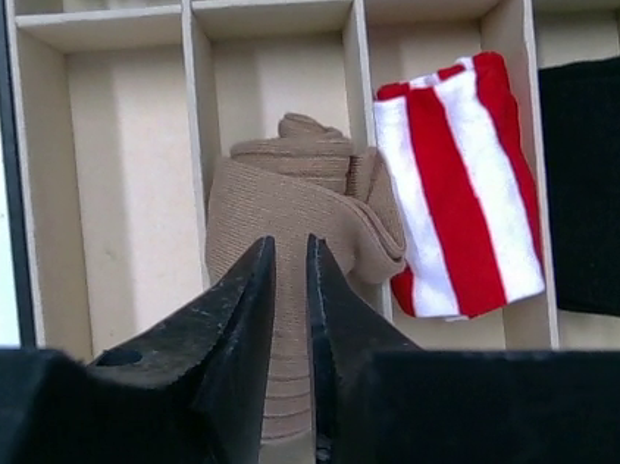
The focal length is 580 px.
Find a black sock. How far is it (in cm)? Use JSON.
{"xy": [607, 187], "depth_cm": 19.5}
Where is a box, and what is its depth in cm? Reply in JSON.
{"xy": [12, 127], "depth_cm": 19.0}
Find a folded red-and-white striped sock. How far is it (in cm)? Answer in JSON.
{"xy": [460, 187], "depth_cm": 19.0}
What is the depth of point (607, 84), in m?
0.194
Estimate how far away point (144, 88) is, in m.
0.232
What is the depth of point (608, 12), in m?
0.232
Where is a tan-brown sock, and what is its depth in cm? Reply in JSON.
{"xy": [298, 178], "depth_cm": 18.3}
